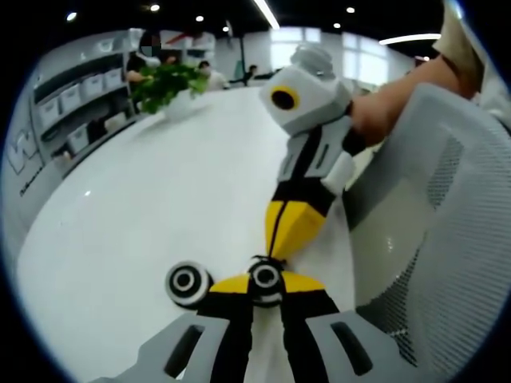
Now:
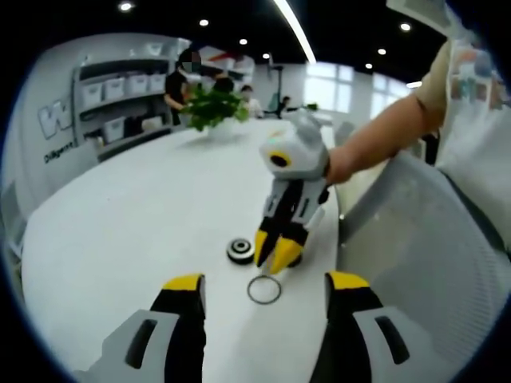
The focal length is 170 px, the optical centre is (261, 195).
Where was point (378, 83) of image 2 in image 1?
[349, 42]
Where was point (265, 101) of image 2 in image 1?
[229, 72]
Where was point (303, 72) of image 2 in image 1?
[266, 39]
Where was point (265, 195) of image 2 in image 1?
[227, 175]
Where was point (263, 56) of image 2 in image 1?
[222, 29]
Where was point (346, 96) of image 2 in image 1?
hidden
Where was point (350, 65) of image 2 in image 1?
[316, 27]
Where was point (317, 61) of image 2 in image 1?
[281, 26]
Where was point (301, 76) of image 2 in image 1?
[265, 43]
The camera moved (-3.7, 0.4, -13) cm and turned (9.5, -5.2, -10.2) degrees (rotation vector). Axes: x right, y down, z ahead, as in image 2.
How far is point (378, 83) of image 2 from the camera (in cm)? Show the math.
In image 1: (349, 42)
Lens distortion: too large to triangulate
Depth by eye ≈ 315.5 cm
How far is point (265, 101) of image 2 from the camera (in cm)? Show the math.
In image 1: (229, 72)
Lens distortion: too large to triangulate
Depth by eye ≈ 439.2 cm
